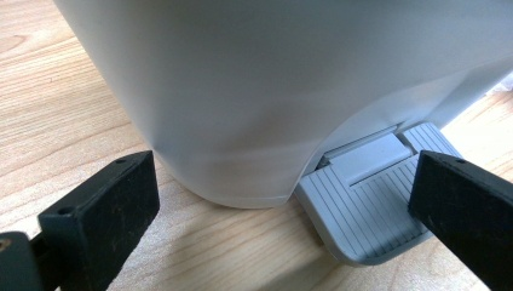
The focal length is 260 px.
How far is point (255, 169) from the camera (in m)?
0.08
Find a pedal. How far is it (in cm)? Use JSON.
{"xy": [369, 200], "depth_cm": 8.8}
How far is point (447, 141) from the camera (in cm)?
10.1
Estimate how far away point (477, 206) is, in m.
0.06
